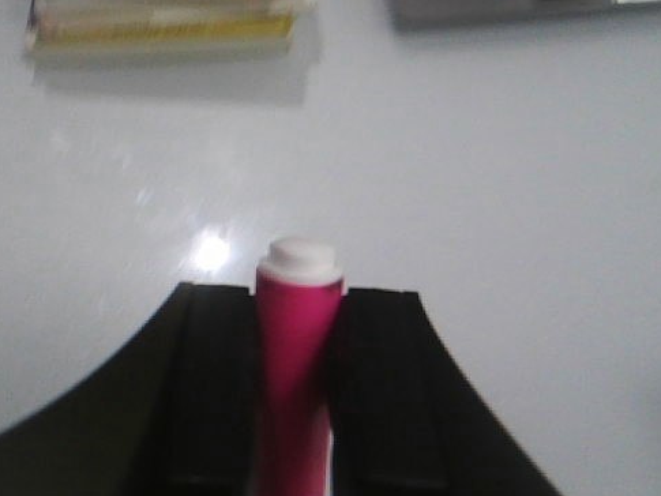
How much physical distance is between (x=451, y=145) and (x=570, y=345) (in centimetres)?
11.8

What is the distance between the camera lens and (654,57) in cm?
39.4

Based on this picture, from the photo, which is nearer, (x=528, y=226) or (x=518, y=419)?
(x=518, y=419)

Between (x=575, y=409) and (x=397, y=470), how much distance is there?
9.89 inches

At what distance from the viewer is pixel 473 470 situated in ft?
0.256

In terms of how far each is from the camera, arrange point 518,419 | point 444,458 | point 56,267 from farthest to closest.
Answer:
point 56,267
point 518,419
point 444,458

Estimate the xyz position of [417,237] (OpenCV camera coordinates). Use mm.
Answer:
(44, -5, 338)

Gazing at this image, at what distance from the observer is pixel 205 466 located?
0.253 feet

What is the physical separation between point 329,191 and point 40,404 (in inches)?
6.60

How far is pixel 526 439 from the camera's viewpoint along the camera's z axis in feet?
0.976

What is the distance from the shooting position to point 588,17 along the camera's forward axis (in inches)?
16.01

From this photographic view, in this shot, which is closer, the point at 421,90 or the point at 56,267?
the point at 56,267

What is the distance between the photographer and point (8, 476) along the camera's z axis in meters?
0.067

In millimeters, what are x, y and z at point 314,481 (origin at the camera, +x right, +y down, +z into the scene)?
(-3, 40, 120)

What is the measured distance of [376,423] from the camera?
84mm

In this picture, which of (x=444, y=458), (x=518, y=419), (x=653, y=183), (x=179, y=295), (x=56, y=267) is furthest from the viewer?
(x=653, y=183)

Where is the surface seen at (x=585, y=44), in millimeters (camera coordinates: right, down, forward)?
(151, -121, 397)

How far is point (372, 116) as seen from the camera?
370 millimetres

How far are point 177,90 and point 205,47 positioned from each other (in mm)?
31

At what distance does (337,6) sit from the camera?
404 millimetres

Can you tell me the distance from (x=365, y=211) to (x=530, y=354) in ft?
0.335

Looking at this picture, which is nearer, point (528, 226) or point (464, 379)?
point (464, 379)

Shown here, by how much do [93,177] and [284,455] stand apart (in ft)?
0.876
